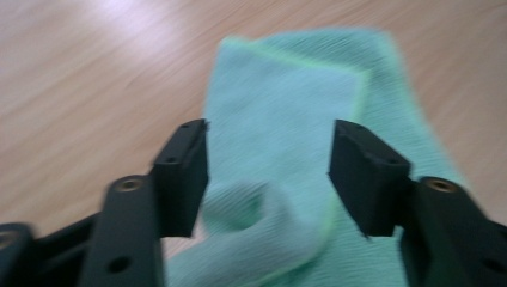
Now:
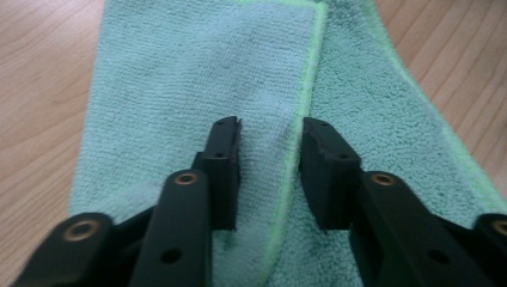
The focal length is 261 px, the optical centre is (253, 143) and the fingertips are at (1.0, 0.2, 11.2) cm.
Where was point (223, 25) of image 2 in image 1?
[294, 81]
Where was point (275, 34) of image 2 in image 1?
[331, 90]
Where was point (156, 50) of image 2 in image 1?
[247, 95]
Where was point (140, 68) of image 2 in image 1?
[236, 106]
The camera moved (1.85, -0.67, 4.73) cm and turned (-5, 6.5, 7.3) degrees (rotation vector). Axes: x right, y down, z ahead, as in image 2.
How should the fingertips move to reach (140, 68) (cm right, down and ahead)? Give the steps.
Same point in image 1: (236, 106)
Lens distortion: small
With the camera's turn undone = (236, 106) rotated by (5, -6.5, -7.3) degrees = (199, 86)
Disparity in x = 199 - 140 = 59 px
Pixels from centre = 199 - 253 = -54 px
Depth = (focal length * move right - pixels from centre * move ahead) / disparity = (261 * 1.85 - (-54) * 4.73) / 59 = (482.85 - (-255.42)) / 59 = 738.27 / 59 = 12.5 cm
Right of the camera = (x - centre x) * depth / focal length = (140 - 253) * 12.5 / 261 = -5.4 cm
Down from the camera = (y - centre y) * depth / focal length = (68 - 143) * 12.5 / 261 = -3.6 cm
Offset = (right, down, depth) - fingertips = (-5.4, -3.6, 12.5) - (1.0, 0.2, 11.2) = (-6.4, -3.8, 1.3) cm
Would the fingertips close on that exact spot? no
